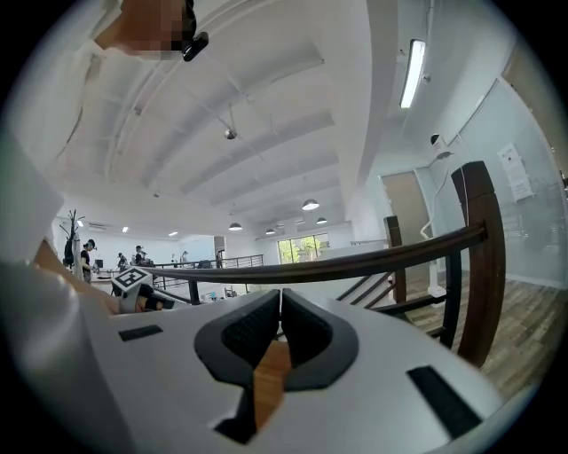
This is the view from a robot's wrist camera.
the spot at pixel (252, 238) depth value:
628.2 cm
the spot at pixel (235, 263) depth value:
559.7 cm
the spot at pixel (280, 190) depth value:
555.1 cm
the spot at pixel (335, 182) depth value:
536.8 cm
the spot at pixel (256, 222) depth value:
660.4 cm
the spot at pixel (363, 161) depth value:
178.2 cm
